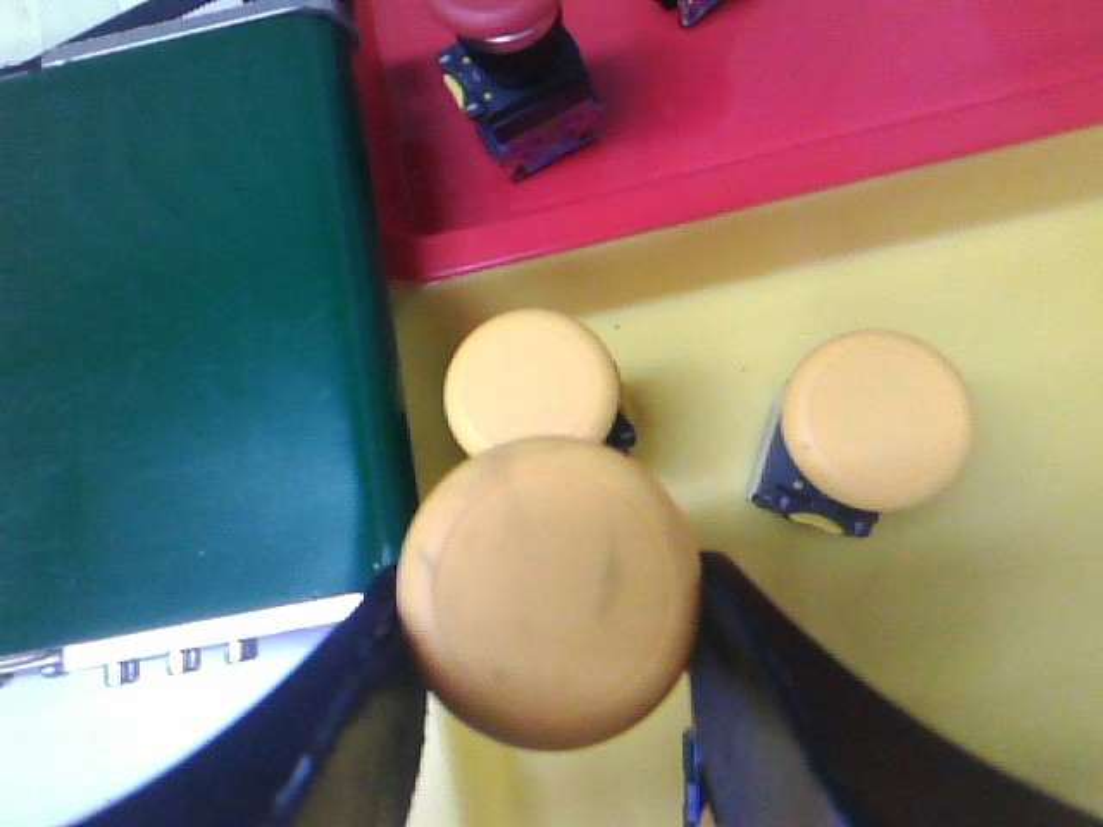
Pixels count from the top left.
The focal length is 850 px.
**Question:** In the camera view, which way is the yellow tray located at [967, 607] from the yellow button located at [548, 569]: left or right?
**Answer:** Right

**Question:** Is the width of the yellow button located at [548, 569] over 2 centimetres? (yes/no)
**Answer:** Yes

**Question:** Does the yellow button located at [548, 569] need to move down or up in the image so that it reaches the red tray located at [776, 99]?
**Answer:** Up

**Question:** With the red tray located at [776, 99] as the reference, is the yellow button located at [548, 569] to its left or right in the image?
**Answer:** Left

